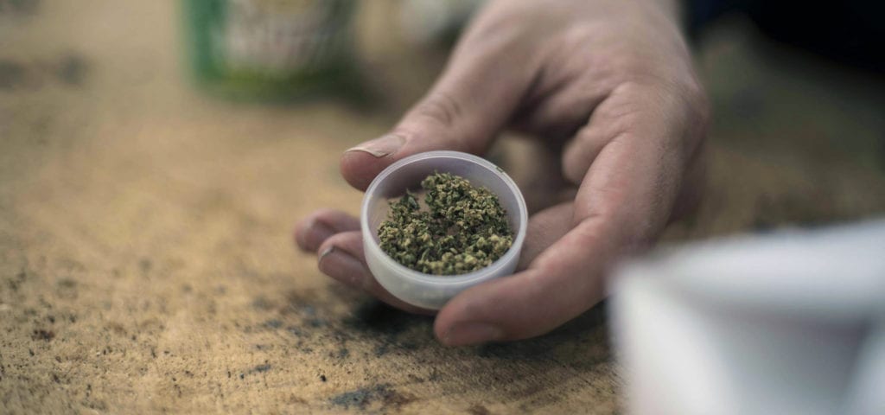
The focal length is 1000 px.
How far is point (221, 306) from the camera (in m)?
0.273
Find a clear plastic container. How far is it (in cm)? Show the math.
Location: (411, 180)
Edges: (374, 275), (504, 173)
Apparent size = √((504 - 374)² + (275 - 173)²) = 165 px
Physical size ≈ 4.2 cm
Distance from the camera = focal length · physical size / apparent size = 1000 · 4.2 / 165 = 25.5 cm
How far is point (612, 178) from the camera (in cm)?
25.6
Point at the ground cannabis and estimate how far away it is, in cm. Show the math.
Location: (447, 227)
Edges: (378, 231), (507, 224)
Apparent size = √((507 - 378)² + (231 - 224)²) = 129 px
Physical size ≈ 3.3 cm
Distance from the camera = focal length · physical size / apparent size = 1000 · 3.3 / 129 = 25.6 cm
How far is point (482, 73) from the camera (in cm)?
28.8
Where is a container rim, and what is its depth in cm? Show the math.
Location: (446, 277)
Edges: (361, 216), (527, 223)
Apparent size = √((527 - 361)² + (223 - 216)²) = 166 px
Physical size ≈ 4.1 cm
Distance from the camera = focal length · physical size / apparent size = 1000 · 4.1 / 166 = 24.7 cm
